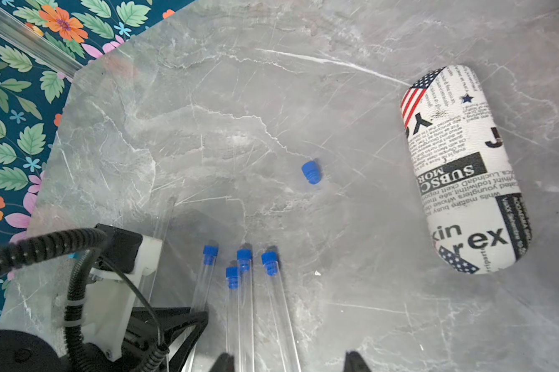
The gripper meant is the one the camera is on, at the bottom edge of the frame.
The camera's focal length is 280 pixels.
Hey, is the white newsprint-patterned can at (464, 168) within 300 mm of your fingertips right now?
yep
